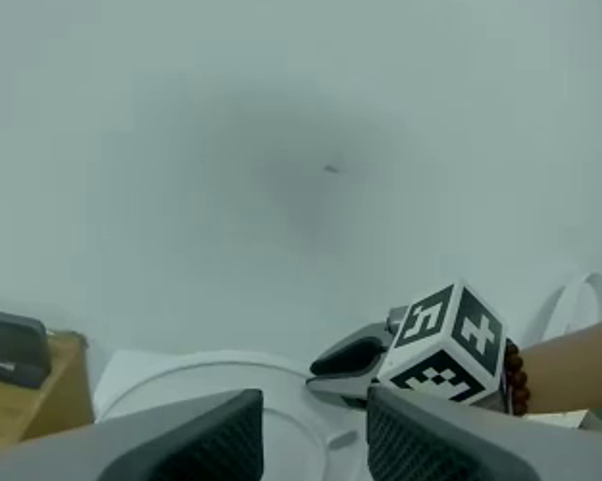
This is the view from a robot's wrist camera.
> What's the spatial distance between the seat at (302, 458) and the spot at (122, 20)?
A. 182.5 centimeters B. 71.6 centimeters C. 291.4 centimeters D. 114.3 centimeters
B.
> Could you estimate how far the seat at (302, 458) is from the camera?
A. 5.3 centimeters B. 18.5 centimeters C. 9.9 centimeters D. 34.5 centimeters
D.
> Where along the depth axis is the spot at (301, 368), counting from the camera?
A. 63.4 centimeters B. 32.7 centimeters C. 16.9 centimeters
B.
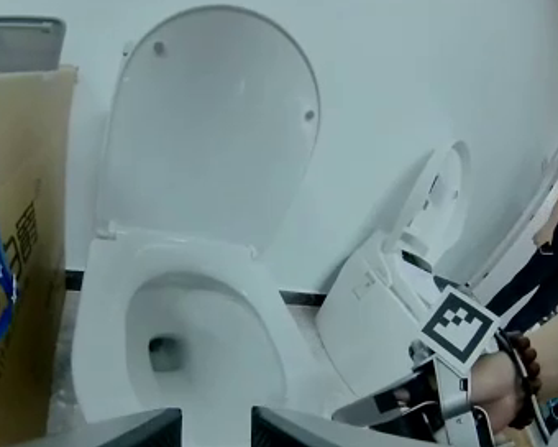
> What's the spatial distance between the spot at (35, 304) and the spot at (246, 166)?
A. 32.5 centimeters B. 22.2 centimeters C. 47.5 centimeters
C.
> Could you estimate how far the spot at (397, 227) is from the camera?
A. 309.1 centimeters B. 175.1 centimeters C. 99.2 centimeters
C.
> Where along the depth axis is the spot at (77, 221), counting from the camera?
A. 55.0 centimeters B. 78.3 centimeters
A.
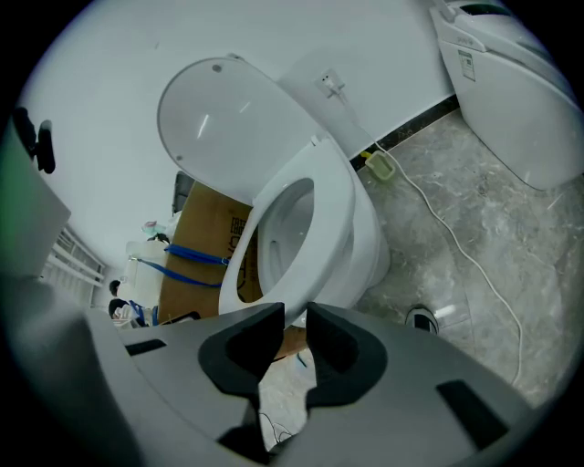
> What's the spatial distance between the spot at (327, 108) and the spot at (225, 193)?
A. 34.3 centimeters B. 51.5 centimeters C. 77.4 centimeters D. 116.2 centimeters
B.
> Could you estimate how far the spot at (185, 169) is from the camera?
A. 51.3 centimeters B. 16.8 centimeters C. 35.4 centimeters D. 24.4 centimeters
C.
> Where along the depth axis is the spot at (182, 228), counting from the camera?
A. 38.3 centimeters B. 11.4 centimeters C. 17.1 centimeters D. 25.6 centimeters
A.
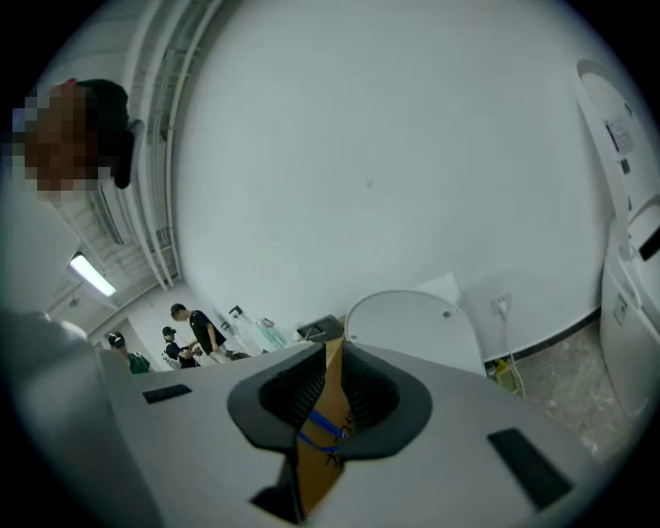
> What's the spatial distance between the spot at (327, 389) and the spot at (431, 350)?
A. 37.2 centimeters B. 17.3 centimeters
A.
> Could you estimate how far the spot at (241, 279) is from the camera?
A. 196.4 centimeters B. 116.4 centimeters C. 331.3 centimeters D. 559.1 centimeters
B.
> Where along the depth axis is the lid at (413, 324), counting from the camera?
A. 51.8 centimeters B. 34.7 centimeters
B.
